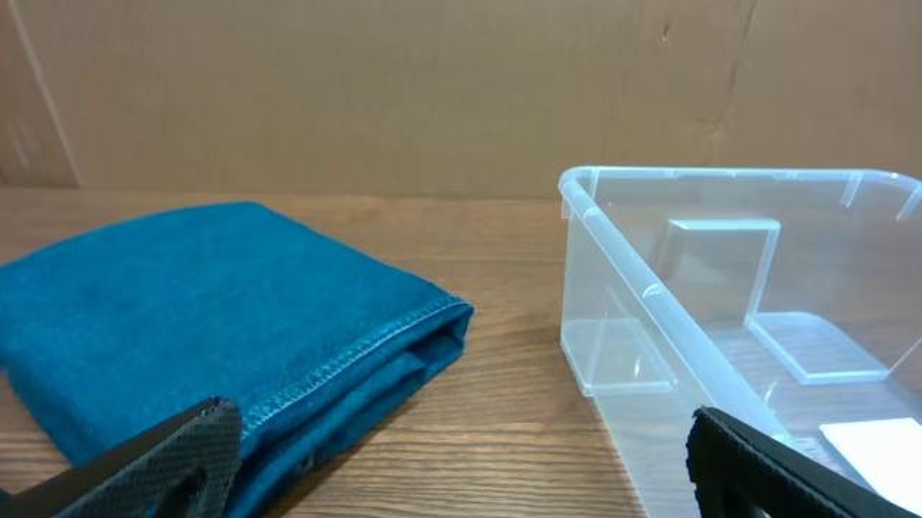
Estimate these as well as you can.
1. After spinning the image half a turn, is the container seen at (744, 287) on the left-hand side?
Yes
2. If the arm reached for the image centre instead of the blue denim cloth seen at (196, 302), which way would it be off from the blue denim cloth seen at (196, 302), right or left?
Right
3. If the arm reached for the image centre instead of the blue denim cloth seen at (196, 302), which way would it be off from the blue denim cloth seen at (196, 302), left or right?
Right
